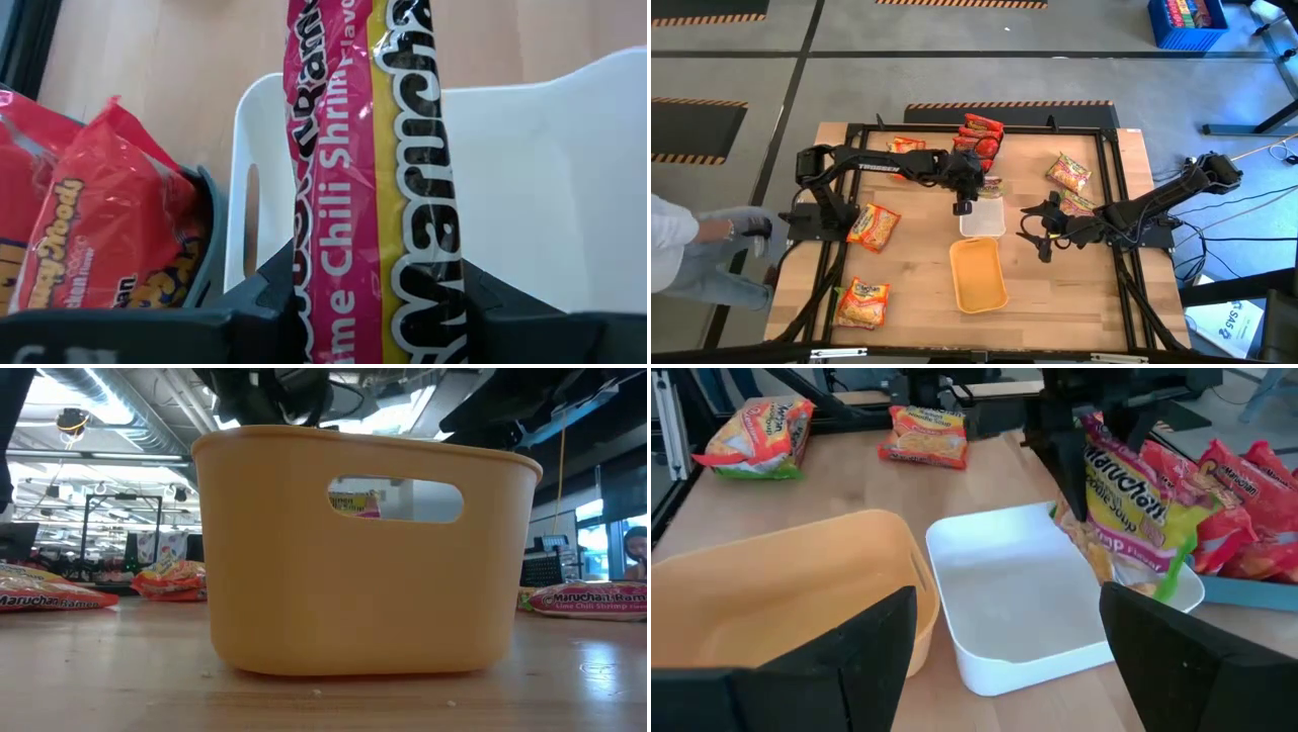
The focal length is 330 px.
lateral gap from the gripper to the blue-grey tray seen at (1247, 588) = Right 24.3 cm
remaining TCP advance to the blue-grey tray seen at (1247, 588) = 17.8 cm
